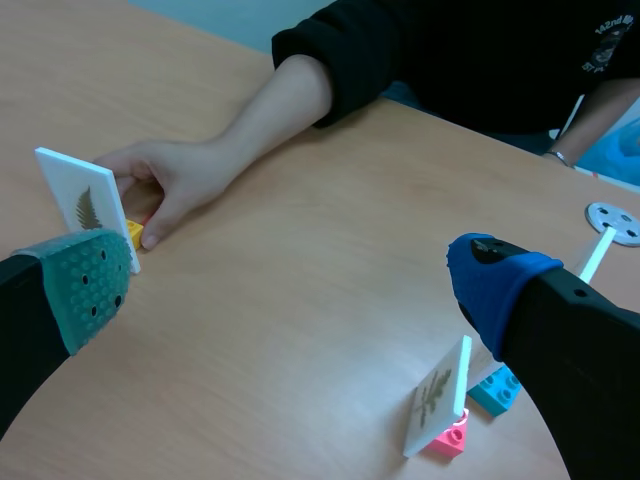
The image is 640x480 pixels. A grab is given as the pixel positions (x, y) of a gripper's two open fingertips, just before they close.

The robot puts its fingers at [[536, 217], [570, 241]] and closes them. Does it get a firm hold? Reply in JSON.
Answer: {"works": false, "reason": "misses"}

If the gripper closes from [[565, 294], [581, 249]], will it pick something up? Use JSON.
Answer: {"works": false, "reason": "finger_hits_object"}

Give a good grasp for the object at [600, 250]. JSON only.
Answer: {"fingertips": [[551, 263], [591, 289]]}

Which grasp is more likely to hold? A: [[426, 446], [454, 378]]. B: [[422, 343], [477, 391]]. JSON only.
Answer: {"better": "B", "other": "finger_hits_object"}

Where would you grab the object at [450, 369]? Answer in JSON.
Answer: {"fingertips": [[408, 384], [480, 395]]}

